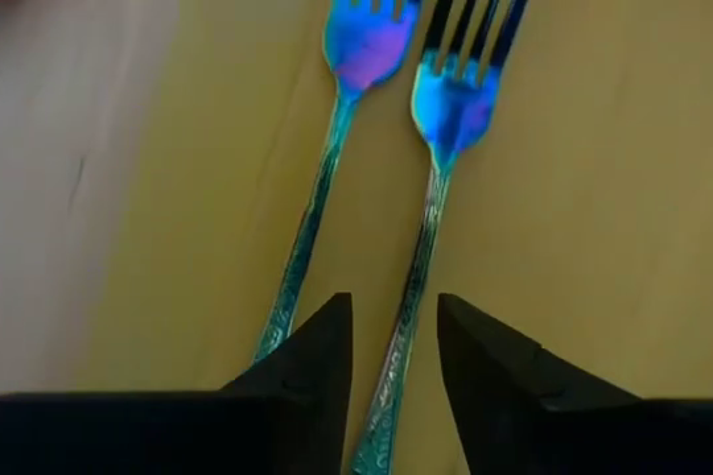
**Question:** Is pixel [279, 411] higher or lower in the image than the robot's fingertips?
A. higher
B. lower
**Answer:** B.

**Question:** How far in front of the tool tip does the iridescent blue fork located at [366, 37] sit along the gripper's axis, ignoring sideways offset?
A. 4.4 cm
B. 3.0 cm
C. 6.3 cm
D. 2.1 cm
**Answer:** A.

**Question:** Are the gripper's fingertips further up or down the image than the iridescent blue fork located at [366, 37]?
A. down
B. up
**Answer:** A.

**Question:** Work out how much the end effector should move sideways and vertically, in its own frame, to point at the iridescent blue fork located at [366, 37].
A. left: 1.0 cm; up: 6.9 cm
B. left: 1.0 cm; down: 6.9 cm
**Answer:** A.

